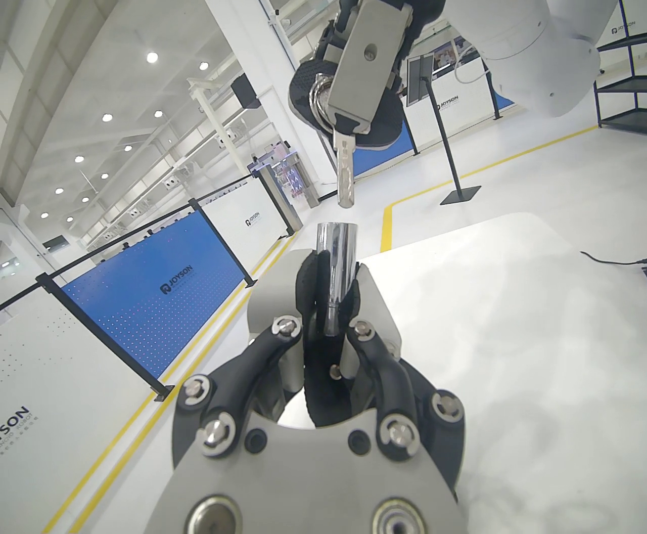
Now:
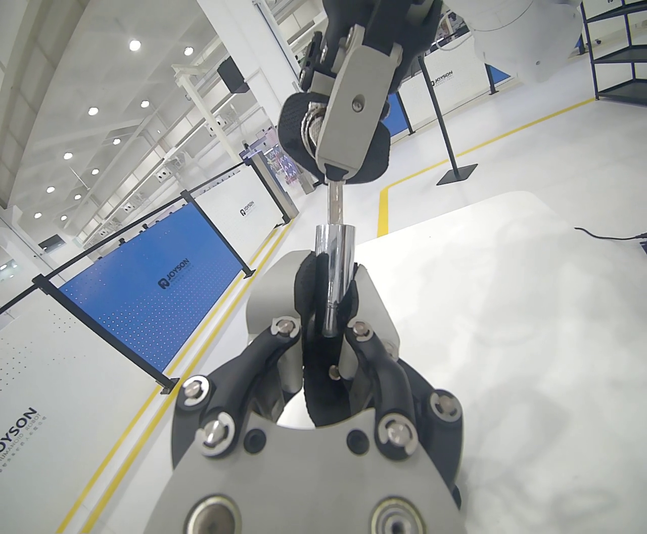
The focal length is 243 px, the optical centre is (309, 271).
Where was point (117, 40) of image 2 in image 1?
[134, 51]
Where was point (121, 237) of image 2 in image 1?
[125, 242]
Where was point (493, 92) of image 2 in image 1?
[497, 117]
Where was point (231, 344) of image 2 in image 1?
[230, 350]
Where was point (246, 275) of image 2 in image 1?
[248, 284]
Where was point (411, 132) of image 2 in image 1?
[416, 153]
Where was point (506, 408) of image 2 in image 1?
[507, 421]
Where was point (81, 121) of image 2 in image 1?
[94, 126]
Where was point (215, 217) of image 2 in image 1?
[220, 225]
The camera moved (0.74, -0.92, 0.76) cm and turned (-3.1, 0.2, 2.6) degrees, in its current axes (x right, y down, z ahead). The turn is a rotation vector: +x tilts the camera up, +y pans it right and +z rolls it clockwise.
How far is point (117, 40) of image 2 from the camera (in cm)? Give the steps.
Same point in image 1: (134, 51)
Lens distortion: too large to triangulate
Depth ~ 359.4 cm
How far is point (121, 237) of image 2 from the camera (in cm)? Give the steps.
Same point in image 1: (125, 242)
Lens distortion: too large to triangulate
Depth ~ 196.5 cm
